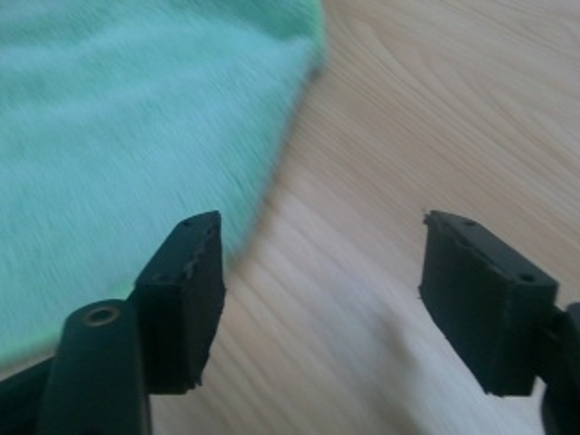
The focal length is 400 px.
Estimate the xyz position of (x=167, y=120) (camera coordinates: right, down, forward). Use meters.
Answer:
(-0.059, -0.047, 0.189)

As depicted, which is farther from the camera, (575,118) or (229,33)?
(229,33)

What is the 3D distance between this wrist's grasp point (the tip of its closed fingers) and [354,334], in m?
0.042

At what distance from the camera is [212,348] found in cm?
13.6

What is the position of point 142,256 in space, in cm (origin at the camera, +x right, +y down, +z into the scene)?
(-5.8, 1.5, 15.5)

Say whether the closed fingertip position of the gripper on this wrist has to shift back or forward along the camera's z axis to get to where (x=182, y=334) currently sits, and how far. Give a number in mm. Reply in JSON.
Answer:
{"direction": "back", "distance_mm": 42}

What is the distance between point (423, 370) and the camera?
0.127m

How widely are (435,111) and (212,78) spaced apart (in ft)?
0.360

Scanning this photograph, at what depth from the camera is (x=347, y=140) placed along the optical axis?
173 millimetres

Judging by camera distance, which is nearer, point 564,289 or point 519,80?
point 564,289

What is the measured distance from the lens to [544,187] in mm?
154

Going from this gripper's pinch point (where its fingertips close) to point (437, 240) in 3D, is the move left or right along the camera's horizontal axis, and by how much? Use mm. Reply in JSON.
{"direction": "right", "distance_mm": 27}

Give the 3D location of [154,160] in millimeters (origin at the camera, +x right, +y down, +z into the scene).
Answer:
(-61, -26, 178)

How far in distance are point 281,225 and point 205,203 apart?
0.111 ft

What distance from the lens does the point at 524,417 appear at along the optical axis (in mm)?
119

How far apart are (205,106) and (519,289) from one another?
0.529 ft

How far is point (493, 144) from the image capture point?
0.166m

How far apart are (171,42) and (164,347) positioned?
19.4 cm

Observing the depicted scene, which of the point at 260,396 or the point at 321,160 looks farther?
the point at 321,160

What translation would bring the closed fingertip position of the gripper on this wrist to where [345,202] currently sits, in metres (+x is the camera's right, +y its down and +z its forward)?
(0.014, -0.013, 0.046)

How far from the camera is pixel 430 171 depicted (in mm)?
162

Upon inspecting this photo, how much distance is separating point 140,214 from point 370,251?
95mm

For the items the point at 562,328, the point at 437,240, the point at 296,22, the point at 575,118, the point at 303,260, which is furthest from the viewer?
the point at 296,22

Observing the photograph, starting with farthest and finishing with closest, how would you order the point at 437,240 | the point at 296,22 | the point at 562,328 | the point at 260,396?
the point at 296,22
the point at 260,396
the point at 437,240
the point at 562,328

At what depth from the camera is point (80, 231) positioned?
0.536ft

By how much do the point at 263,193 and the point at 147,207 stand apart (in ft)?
0.162

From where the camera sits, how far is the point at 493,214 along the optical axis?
15.1cm
